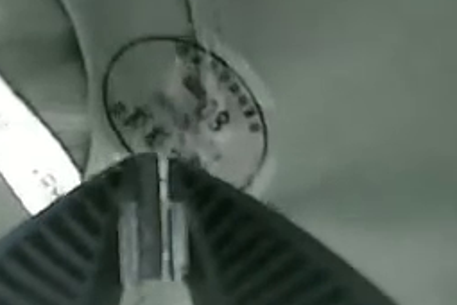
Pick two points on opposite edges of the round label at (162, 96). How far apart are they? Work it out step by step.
Physical span ≈ 2.8 cm
Edges: (106, 79), (265, 129)
Span in the image = sqrt((265 - 106)^2 + (129 - 79)^2) = 167 px
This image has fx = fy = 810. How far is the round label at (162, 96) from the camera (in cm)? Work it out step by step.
Depth = focal length * physical span / span in the image = 810 * 2.8 / 167 = 13.6 cm
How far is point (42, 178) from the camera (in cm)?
13.5
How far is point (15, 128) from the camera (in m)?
0.133
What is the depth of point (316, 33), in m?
0.132
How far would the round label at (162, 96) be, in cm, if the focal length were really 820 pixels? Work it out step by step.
Depth = focal length * physical span / span in the image = 820 * 2.8 / 167 = 13.7 cm
